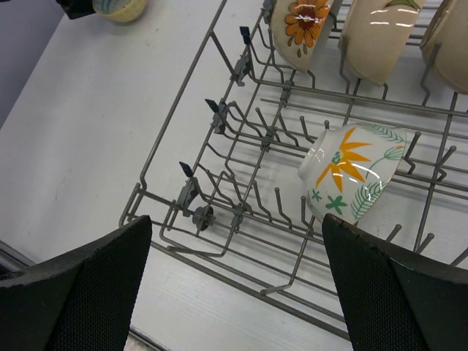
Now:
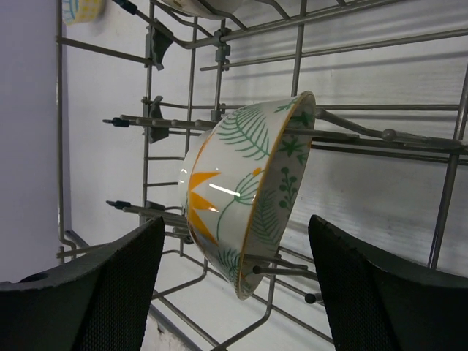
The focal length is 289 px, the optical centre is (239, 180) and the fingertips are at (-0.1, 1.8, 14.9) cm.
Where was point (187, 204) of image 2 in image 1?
[339, 158]
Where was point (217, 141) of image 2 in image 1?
[364, 131]
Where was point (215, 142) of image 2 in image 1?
[362, 131]
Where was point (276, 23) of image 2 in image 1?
[337, 94]
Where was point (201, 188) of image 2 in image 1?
[356, 150]
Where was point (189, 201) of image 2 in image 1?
[342, 156]
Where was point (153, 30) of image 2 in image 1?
[247, 59]
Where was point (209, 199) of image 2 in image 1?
[363, 155]
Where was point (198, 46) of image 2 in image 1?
[265, 84]
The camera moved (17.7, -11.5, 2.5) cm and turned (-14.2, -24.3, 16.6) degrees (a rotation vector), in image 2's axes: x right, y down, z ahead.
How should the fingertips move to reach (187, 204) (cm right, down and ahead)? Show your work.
In image 1: (339, 158)
Lens distortion: small
With the camera's turn undone = (339, 158) rotated by (14.2, 24.3, -16.6) degrees = (498, 2)
Shift in x = 498 - 187 = 311 px
Pixels from centre = 498 - 239 = 259 px
Depth = (focal length × move right - pixels from centre × move ahead) / shift = (289 × 17.7 - 259 × 2.5) / 311 = (5115.3 - 647.5) / 311 = 4467.8 / 311 = 14.4 cm
Right of the camera = (x - centre x) × depth / focal length = (187 - 239) × 14.4 / 289 = -2.6 cm
Down from the camera = (y - centre y) × depth / focal length = (204 - 180) × 14.4 / 289 = 1.2 cm
From the fingertips = (right, down, depth) - fingertips = (-2.6, 1.2, 14.4) - (-0.1, 1.8, 14.9) = (-2.5, -0.6, -0.5) cm
Between the fingers? maybe
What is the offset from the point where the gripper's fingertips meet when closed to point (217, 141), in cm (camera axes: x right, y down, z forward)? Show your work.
In image 1: (364, 131)
Lens distortion: small
With the camera's turn undone = (364, 131) rotated by (14.2, 24.3, -16.6) degrees = (539, -59)
Shift in x = 539 - 217 = 322 px
Pixels from centre = 539 - 239 = 300 px
Depth = (focal length × move right - pixels from centre × move ahead) / shift = (289 × 17.7 - 300 × 2.5) / 322 = (5115.3 - 750) / 322 = 4365.3 / 322 = 13.6 cm
Right of the camera = (x - centre x) × depth / focal length = (217 - 239) × 13.6 / 289 = -1.0 cm
Down from the camera = (y - centre y) × depth / focal length = (141 - 180) × 13.6 / 289 = -1.8 cm
From the fingertips = (right, down, depth) - fingertips = (-1.0, -1.8, 13.6) - (-0.1, 1.8, 14.9) = (-0.9, -3.6, -1.3) cm
Between the fingers? no
